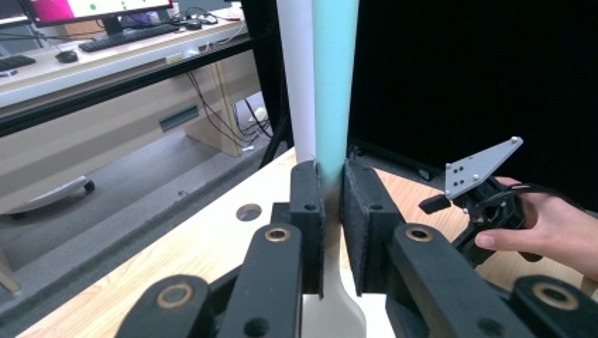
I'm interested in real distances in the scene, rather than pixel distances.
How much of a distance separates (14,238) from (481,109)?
208.7 centimetres

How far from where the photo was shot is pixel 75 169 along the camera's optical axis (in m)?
1.230

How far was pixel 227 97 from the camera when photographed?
164.0 centimetres

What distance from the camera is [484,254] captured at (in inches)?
13.71

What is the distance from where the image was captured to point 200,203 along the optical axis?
1518 millimetres

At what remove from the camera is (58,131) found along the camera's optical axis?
3.764ft

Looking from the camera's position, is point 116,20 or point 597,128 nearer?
point 597,128

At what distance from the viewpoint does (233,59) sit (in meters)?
1.590

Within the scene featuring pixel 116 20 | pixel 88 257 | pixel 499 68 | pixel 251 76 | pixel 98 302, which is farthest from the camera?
pixel 251 76

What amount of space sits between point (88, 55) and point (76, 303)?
3.782ft

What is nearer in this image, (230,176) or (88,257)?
(88,257)

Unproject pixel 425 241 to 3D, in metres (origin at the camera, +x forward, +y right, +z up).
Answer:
(0.067, 0.027, -0.016)

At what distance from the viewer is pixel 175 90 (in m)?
1.437

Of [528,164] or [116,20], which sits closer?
[528,164]

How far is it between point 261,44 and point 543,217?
46.84 inches

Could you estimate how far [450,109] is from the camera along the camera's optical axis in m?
1.135

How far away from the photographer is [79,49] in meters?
1.313

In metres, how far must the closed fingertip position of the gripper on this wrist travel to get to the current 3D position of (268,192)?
0.511

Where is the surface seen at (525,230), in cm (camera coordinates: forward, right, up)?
(32.8, 24.4, -6.6)

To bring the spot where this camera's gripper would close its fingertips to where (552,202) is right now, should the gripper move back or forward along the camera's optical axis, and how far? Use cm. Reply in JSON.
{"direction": "forward", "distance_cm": 22.1}

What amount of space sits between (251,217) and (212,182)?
115.1 centimetres

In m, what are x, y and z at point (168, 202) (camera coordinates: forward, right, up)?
(1.551, -0.663, -0.167)

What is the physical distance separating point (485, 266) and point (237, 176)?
1389 millimetres

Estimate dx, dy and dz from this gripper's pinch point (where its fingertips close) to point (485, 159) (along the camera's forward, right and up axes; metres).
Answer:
(0.224, 0.198, 0.018)

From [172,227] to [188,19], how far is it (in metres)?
1.099

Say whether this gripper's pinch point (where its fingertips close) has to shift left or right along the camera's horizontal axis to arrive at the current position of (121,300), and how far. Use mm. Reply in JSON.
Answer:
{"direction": "left", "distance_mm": 270}

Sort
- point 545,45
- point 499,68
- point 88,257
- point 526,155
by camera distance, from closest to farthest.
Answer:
point 545,45 → point 499,68 → point 526,155 → point 88,257
